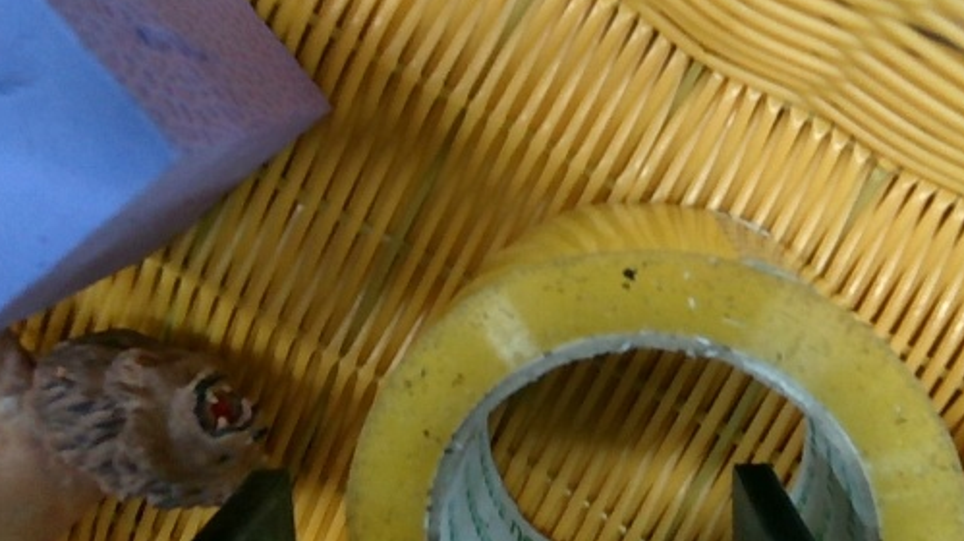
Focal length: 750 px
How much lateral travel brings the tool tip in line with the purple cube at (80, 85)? Left by 6.3 centimetres.
